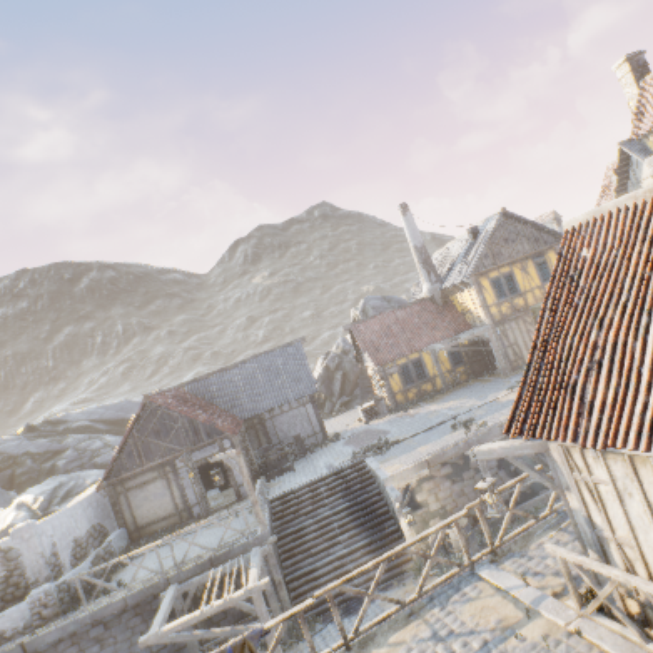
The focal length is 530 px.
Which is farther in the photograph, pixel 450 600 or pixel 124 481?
pixel 124 481

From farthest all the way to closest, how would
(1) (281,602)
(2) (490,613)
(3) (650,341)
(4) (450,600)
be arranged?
(1) (281,602) → (4) (450,600) → (2) (490,613) → (3) (650,341)

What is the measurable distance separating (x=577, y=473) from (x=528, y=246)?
24.6 m

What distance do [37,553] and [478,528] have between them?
15475mm

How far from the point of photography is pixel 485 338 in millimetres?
29795

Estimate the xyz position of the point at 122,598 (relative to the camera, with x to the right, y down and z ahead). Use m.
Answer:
(-6.54, 8.82, 19.11)

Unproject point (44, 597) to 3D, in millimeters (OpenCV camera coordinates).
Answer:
(-9008, 8657, 19156)

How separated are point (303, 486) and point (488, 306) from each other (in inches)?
562

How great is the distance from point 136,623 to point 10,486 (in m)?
25.5

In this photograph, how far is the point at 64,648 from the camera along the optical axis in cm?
1901

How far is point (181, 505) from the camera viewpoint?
25.4 metres

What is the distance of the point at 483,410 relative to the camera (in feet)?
79.1

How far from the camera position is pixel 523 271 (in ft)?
99.0

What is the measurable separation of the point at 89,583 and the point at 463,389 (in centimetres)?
1970

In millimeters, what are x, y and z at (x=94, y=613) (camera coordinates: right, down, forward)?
(-7373, 9188, 19007)

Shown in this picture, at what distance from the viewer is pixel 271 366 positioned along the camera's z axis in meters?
32.1

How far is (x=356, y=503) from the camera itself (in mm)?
22498

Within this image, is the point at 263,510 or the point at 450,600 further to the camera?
the point at 263,510

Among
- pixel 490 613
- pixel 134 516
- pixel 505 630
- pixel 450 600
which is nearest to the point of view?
pixel 505 630

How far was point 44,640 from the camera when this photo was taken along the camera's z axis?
1884cm

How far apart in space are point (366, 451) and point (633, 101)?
2537 cm

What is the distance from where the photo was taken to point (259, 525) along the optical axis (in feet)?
64.8

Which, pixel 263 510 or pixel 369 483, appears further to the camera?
pixel 369 483
